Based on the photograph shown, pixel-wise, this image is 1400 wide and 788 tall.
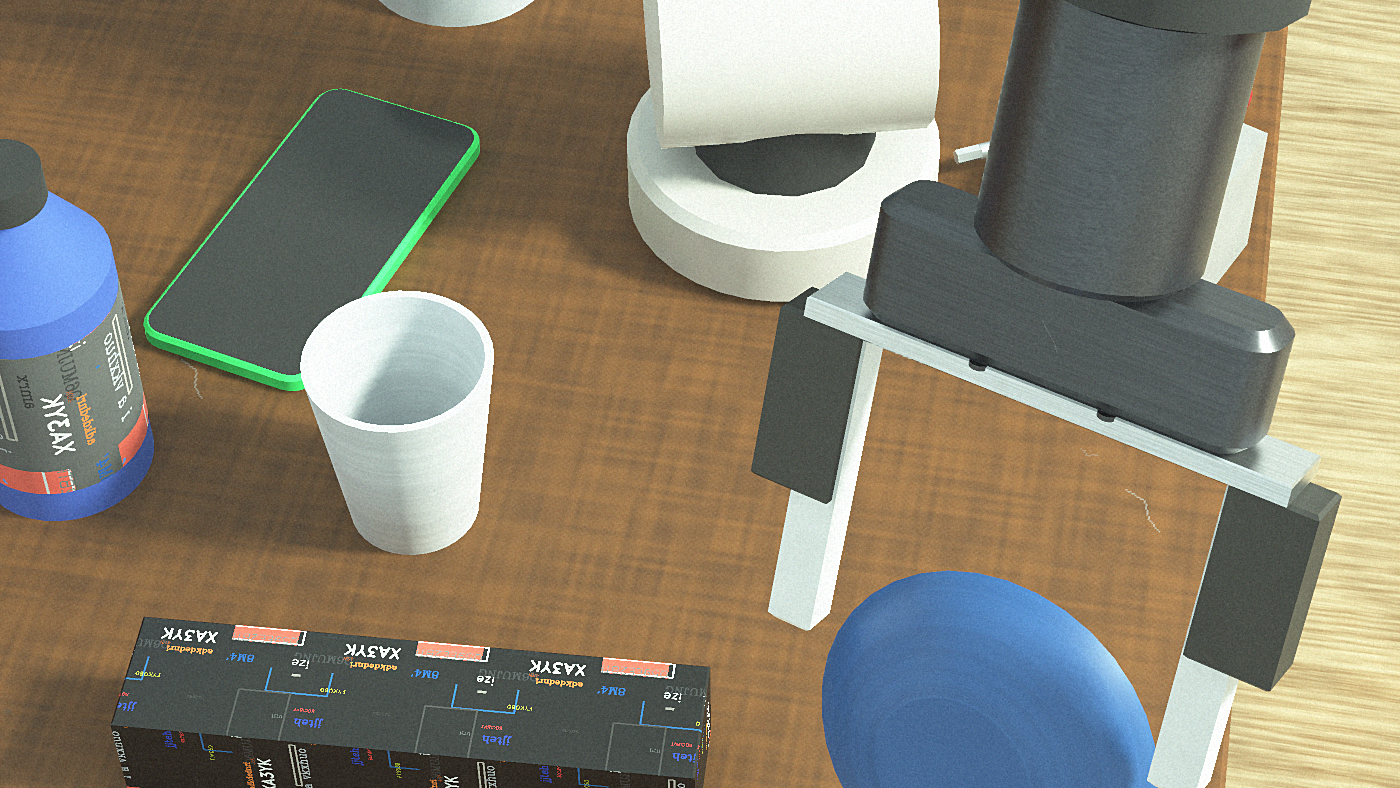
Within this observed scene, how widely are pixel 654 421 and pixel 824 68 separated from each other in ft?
0.47

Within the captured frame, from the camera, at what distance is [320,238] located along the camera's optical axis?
1.13 metres

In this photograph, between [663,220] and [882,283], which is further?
[663,220]

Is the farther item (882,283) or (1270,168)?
(1270,168)

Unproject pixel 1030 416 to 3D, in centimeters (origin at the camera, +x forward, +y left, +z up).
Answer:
(107.3, -12.1, -0.8)

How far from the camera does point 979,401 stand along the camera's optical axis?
107.8 centimetres

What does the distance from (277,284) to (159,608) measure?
152 millimetres

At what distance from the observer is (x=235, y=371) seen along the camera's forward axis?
1087 millimetres

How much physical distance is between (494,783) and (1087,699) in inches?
10.55

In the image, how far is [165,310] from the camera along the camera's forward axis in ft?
3.61

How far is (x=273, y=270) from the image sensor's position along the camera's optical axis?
111.5 cm

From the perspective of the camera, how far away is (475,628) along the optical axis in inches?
39.72

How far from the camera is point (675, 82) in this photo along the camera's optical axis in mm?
1041

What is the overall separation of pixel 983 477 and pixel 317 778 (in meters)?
0.27

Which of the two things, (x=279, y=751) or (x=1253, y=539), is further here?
(x=279, y=751)

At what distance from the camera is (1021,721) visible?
2.402ft

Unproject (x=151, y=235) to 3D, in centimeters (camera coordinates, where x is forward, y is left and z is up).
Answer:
(114.0, 21.4, 6.2)
